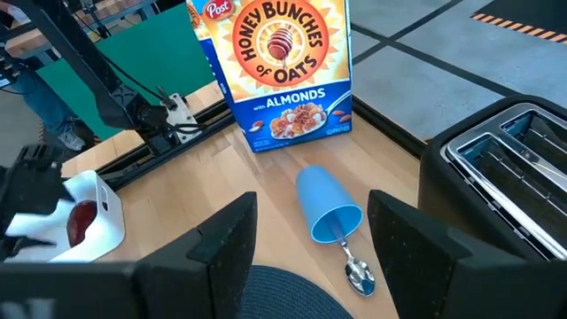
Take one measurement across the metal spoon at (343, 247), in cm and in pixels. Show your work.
Physical span ~ 11.3 cm
Edge pixels: (329, 222), (370, 294)
Span in pixels = sqrt((370 - 329)**2 + (294 - 222)**2) = 83 px
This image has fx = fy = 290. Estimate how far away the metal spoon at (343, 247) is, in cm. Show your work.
Depth = focal length * physical span / span in pixels = 290 * 11.3 / 83 = 39.5 cm
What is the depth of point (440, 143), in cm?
29.0
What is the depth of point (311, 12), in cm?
39.5
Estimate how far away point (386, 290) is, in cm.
37.1
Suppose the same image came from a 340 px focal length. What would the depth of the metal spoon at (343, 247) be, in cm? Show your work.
Depth = focal length * physical span / span in pixels = 340 * 11.3 / 83 = 46.3 cm
